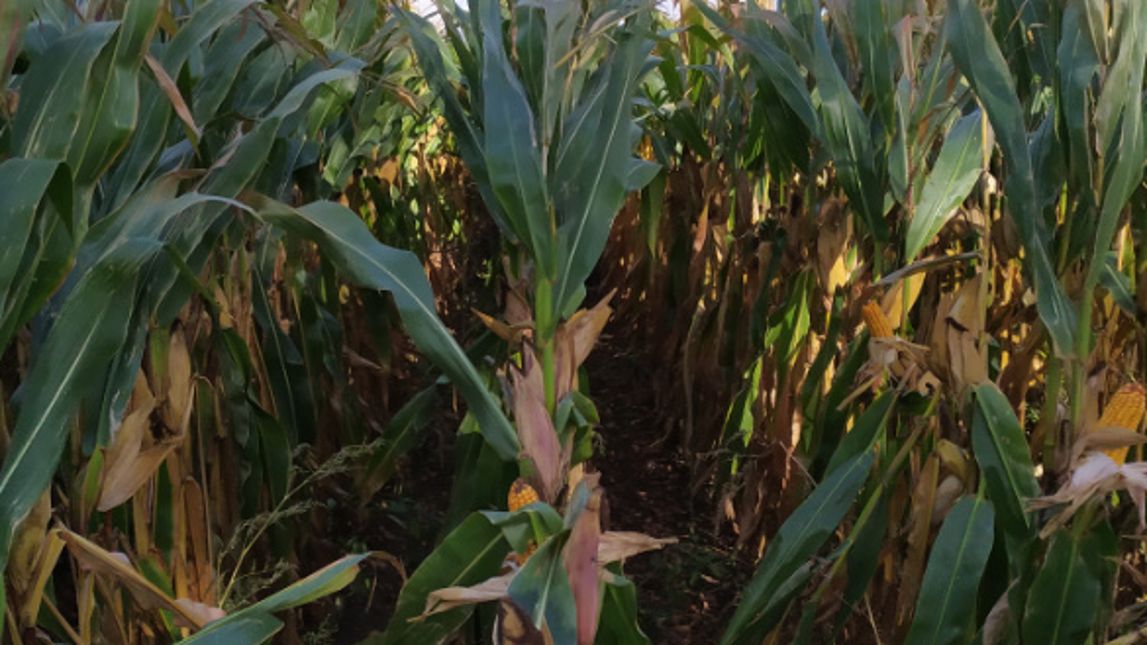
Report the depth value at the curled dry leaf at (199, 620).
1.89 m.
Report the depth value at the exposed corn cob at (1124, 414).
2.05 m.
Report the depth value at the spot at pixel (1042, 640).
2.01 m.
